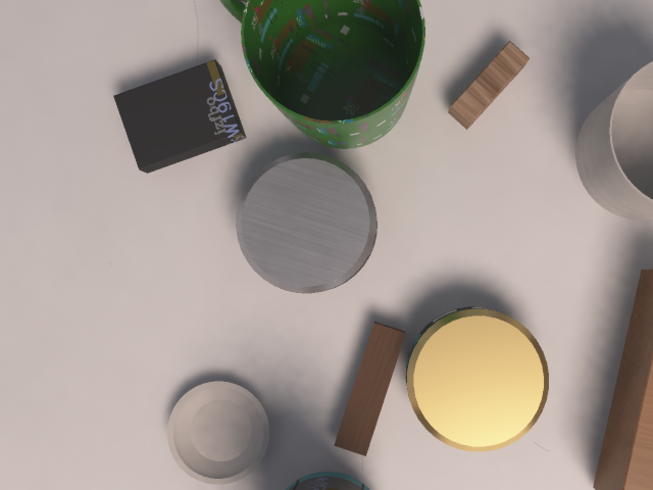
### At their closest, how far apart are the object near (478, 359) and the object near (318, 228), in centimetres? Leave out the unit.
5.4

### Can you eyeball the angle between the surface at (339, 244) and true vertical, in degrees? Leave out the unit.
90

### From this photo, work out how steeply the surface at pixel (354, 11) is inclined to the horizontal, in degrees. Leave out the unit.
87

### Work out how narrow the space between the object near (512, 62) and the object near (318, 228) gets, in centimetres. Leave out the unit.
7.2

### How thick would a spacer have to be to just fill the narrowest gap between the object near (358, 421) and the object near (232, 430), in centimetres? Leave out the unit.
4.1

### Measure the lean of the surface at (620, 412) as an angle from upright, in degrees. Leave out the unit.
0

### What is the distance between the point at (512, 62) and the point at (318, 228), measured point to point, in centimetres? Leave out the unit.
15.7

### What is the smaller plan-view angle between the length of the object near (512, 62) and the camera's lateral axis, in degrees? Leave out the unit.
48

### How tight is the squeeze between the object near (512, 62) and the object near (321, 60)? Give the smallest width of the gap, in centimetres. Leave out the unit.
2.6

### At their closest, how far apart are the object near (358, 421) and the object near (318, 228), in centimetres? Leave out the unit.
3.1

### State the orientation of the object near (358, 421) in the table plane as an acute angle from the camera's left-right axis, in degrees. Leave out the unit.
72

